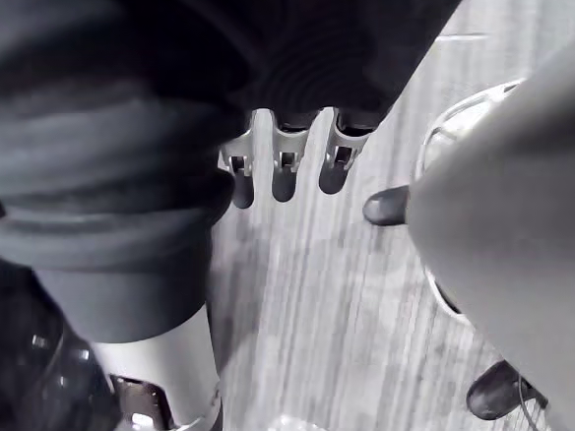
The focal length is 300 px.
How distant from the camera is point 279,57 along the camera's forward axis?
0.07 metres

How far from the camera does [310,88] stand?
8.0cm

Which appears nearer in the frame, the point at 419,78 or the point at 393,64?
the point at 393,64

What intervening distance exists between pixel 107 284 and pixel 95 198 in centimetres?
1.6

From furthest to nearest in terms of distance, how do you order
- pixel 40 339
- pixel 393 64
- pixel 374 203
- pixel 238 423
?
pixel 238 423 → pixel 374 203 → pixel 40 339 → pixel 393 64

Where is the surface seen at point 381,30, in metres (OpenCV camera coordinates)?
(0.021, -0.041, 0.071)

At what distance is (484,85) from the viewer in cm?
57.1

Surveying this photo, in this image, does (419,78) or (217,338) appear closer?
(419,78)

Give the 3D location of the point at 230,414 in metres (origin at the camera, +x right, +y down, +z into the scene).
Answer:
(-0.136, 0.478, 0.685)

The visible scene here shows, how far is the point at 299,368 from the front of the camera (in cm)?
64.1

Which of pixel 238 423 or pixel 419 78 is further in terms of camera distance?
pixel 238 423

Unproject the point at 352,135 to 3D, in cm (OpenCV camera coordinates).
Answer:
(3.0, -3.7, 14.2)

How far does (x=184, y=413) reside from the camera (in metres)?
0.07

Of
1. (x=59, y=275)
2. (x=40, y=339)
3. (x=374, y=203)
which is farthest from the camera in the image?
(x=374, y=203)

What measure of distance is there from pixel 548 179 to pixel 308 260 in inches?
21.08

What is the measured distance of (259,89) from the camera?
68 millimetres

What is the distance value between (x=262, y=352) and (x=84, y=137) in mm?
708

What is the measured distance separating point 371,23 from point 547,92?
13.0cm

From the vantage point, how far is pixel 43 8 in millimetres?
34

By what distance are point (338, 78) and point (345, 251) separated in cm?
56.6

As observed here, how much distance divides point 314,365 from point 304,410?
0.347ft

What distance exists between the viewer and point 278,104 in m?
0.08

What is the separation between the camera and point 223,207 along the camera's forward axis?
0.06 m
